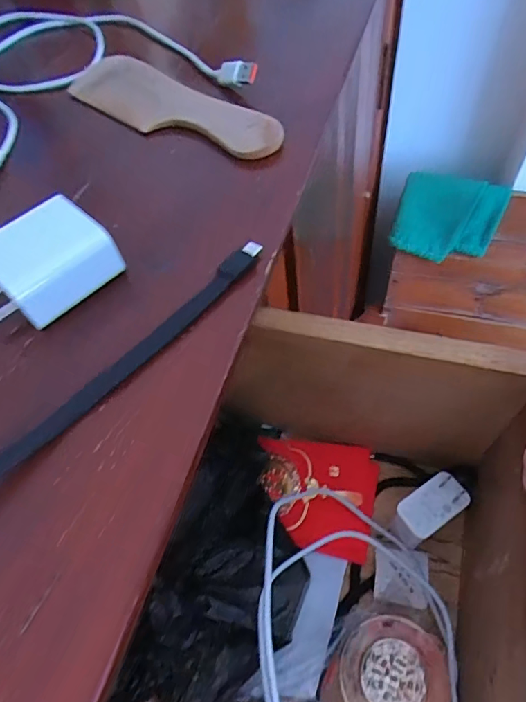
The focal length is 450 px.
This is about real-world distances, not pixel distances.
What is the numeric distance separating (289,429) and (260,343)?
0.13 meters

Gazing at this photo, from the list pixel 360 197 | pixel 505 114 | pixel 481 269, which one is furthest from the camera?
pixel 505 114

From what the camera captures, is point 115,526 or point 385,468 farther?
point 385,468

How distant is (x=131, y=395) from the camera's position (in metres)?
0.19

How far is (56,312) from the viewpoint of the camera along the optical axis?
0.694 feet

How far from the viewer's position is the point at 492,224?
0.80 meters

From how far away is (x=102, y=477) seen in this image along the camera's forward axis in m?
0.17

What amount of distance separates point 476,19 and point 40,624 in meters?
1.03

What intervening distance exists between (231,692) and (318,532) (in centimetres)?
12.0

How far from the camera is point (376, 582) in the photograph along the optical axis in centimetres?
33.8

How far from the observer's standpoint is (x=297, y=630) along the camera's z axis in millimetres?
324

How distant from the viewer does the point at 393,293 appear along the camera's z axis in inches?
36.78

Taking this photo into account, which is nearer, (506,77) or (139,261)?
(139,261)

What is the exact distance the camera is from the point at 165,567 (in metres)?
0.31

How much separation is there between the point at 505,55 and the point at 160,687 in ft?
3.88

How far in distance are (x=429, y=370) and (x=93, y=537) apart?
0.654 feet

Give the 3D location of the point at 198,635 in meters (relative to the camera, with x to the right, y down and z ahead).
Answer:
(-0.042, 0.184, 0.293)

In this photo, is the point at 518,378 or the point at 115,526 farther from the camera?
the point at 518,378

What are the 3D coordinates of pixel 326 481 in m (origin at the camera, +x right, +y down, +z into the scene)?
(0.053, 0.109, 0.377)

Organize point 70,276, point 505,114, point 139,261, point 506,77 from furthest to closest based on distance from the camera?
point 505,114, point 506,77, point 139,261, point 70,276

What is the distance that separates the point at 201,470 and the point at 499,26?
37.63 inches

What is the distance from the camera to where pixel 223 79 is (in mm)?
314

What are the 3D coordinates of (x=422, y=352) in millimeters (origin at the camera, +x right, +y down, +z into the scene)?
(93, 1, 263)
